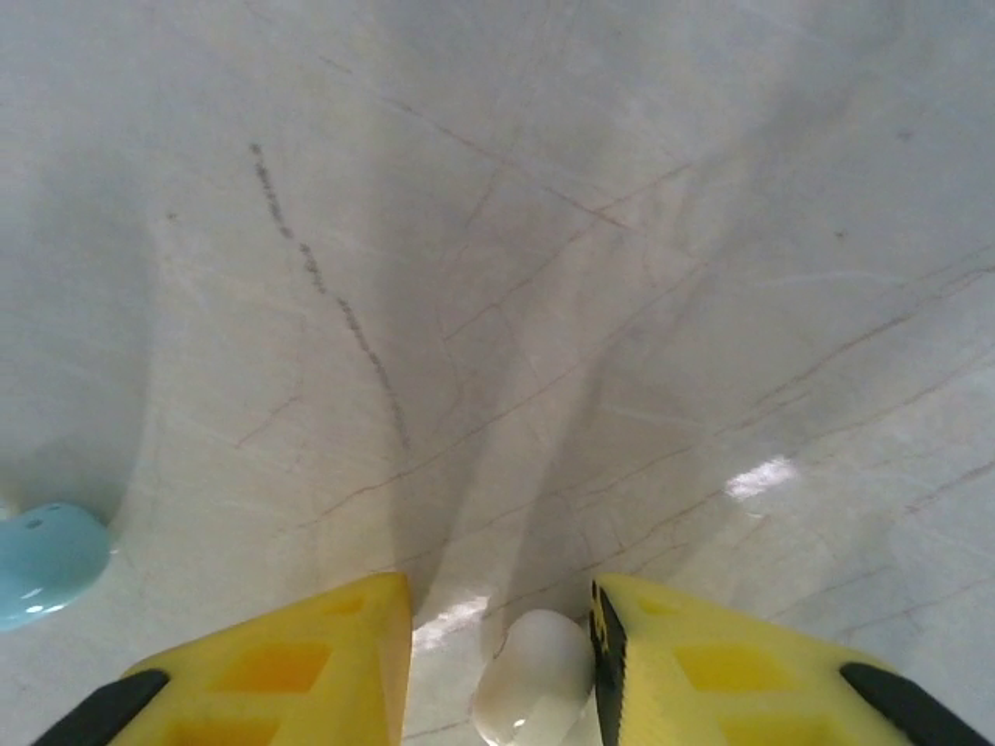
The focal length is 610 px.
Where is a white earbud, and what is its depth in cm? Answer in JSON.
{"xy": [532, 690], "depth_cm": 8.5}
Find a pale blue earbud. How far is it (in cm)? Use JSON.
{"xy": [47, 561], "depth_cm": 8.3}
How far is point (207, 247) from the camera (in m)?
0.082
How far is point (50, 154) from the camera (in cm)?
8.0
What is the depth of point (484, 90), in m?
0.077
